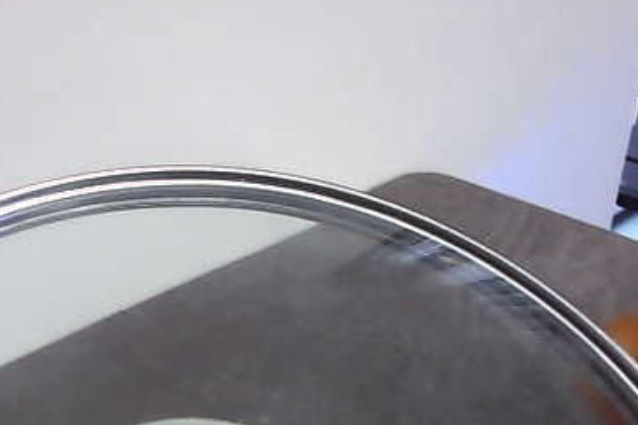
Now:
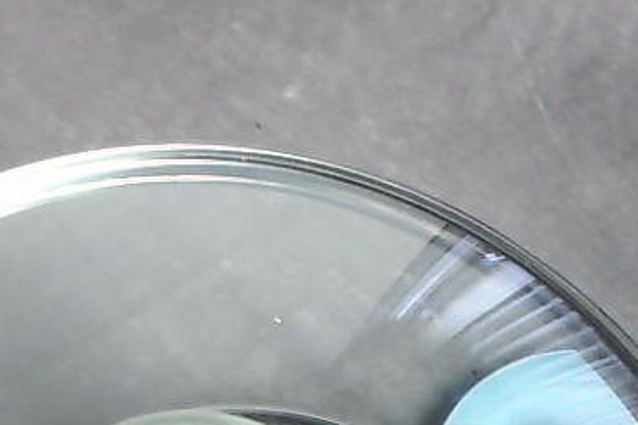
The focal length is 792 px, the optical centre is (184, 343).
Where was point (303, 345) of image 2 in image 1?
out of view
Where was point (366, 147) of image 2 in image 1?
out of view
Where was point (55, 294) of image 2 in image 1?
out of view
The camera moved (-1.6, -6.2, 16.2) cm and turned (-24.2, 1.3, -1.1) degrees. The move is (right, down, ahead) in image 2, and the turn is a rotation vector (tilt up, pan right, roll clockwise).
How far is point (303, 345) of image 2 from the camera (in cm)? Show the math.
In image 1: out of view, so can't triangulate
Depth by eye ≈ 47.7 cm
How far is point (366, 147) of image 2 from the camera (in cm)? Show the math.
In image 1: out of view, so can't triangulate
Depth by eye ≈ 56.6 cm
